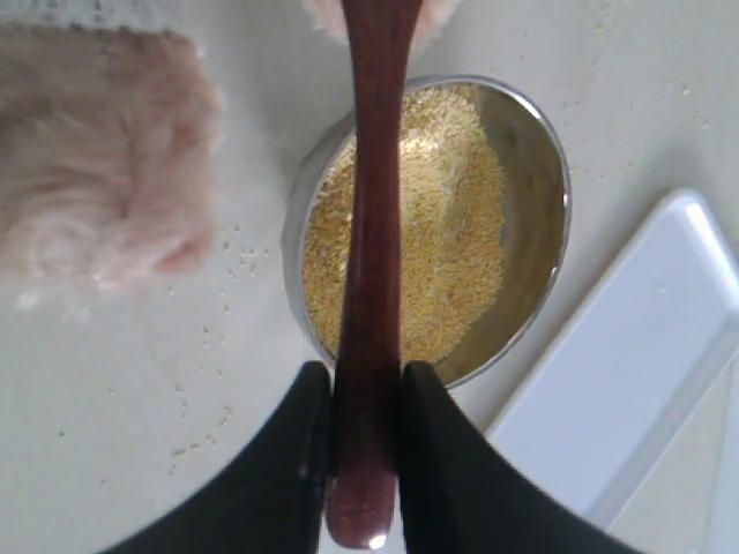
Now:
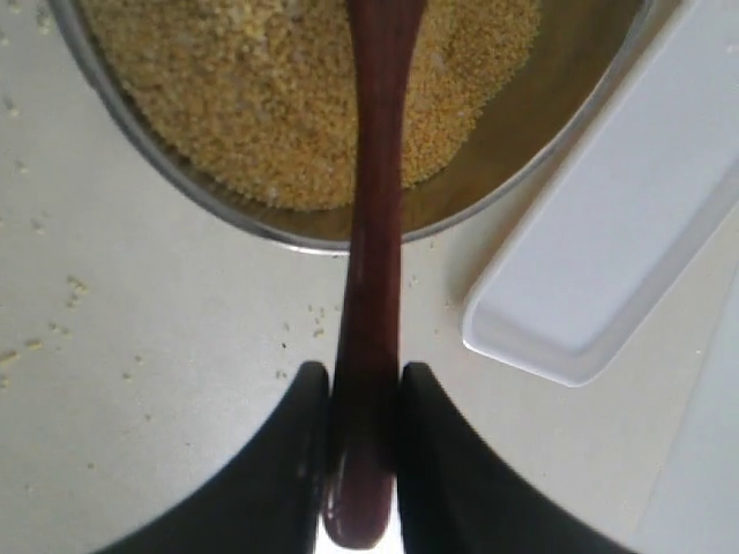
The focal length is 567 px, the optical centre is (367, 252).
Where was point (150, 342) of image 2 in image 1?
hidden
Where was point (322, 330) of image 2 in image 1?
hidden
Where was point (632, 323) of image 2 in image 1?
[620, 507]
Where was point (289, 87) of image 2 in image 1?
hidden
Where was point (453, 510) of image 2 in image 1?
on the gripper
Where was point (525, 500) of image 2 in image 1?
on the gripper
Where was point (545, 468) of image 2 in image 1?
out of view
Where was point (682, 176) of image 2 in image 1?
[644, 381]
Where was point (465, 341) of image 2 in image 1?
hidden
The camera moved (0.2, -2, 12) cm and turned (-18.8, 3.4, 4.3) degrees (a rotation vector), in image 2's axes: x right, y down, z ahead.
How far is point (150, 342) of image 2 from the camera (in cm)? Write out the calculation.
In image 1: hidden, so can't triangulate
Depth by eye ≈ 19.0 cm
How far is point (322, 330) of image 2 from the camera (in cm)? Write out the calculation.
In image 1: hidden, so can't triangulate
Depth by eye ≈ 23.4 cm
